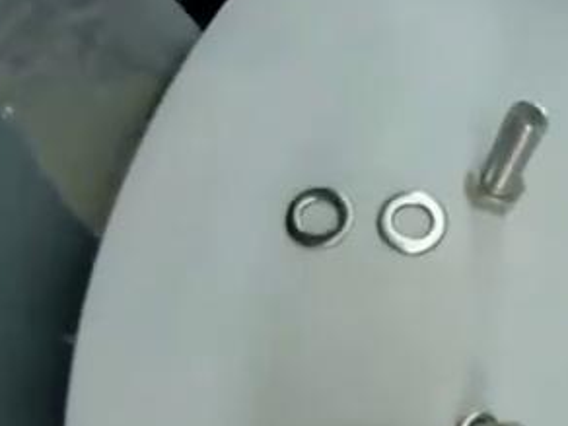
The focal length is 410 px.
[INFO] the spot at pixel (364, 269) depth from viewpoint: 8.0 in
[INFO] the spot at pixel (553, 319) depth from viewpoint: 6.6 in
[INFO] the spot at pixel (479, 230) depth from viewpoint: 7.8 in
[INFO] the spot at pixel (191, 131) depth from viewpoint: 10.9 in
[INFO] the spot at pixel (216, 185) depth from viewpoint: 9.8 in
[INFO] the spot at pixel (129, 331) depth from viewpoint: 8.5 in
